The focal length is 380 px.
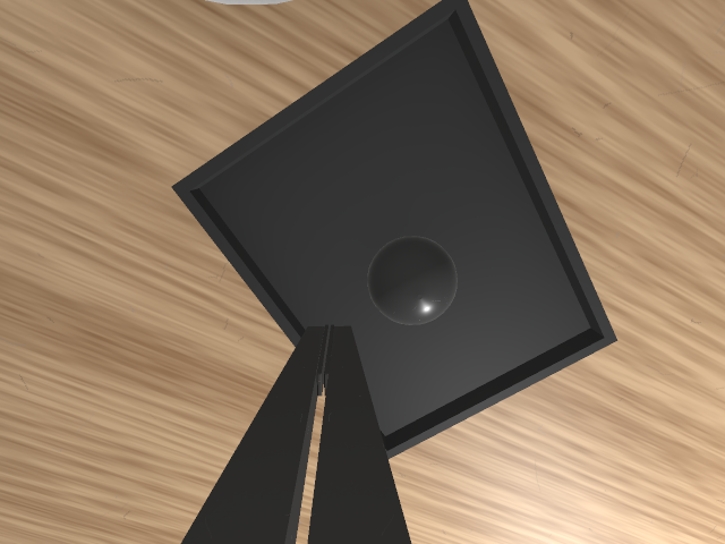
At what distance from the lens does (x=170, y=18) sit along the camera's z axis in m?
0.17

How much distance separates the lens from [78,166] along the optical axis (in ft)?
0.60

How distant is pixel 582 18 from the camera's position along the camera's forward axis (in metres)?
0.17

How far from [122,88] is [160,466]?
219 mm

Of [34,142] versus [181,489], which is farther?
[181,489]

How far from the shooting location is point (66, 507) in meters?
0.25

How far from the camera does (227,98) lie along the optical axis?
17.5 centimetres

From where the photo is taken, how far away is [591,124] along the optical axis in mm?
186

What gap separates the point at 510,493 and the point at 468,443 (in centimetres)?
5.5

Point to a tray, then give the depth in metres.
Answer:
(387, 183), 0.188 metres

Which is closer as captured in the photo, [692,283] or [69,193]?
[69,193]

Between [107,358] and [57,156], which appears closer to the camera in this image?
[57,156]

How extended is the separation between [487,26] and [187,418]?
0.27m

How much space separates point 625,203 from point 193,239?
0.23m

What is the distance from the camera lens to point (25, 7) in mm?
161

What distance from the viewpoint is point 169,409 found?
227 millimetres

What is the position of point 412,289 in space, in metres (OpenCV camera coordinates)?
(0.021, 0.007, 0.160)

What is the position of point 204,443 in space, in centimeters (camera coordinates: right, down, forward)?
(-9.9, 10.8, 23.6)
